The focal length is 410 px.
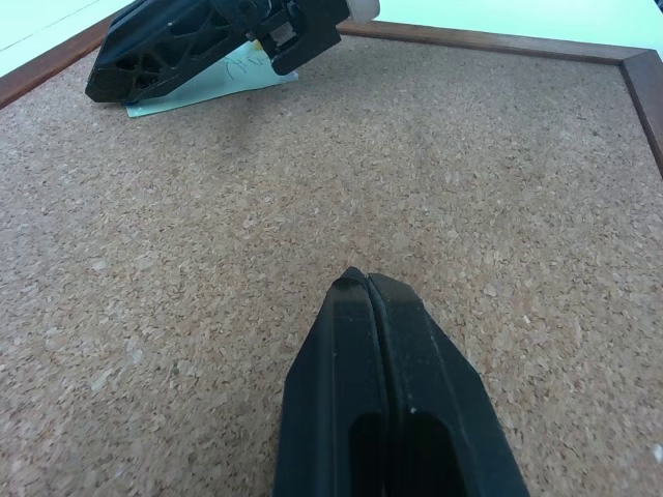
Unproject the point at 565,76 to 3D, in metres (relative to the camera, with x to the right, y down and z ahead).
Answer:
(0.110, -0.083, 0.190)

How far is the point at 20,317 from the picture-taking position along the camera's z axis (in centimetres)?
10.6

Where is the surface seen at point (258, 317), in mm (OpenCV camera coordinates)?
(-19, 17, 105)

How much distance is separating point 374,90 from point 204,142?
0.255ft

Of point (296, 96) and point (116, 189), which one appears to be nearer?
point (116, 189)

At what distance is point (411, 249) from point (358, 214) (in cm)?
2.1

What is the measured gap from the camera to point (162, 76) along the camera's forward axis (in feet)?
0.534

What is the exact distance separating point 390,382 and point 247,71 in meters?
0.174

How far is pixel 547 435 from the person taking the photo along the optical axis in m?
0.086

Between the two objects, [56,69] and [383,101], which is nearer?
[383,101]

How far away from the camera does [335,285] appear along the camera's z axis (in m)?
0.091

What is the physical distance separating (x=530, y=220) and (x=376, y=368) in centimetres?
8.8

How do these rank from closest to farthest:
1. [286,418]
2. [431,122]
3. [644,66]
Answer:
[286,418] → [431,122] → [644,66]

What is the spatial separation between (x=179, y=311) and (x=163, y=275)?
1.4 cm

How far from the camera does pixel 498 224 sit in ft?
0.414

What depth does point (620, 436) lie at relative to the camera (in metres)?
0.085

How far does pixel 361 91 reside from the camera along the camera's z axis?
18.1cm

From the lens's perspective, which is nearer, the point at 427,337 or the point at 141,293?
the point at 427,337

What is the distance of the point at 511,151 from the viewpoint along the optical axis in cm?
15.1

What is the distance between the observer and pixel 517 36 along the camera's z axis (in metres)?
0.215

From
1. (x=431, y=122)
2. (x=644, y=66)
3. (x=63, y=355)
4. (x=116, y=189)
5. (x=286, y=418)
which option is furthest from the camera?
(x=644, y=66)

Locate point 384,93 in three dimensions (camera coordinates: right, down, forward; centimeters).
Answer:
(2.3, -7.0, 18.0)

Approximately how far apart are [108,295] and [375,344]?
79mm
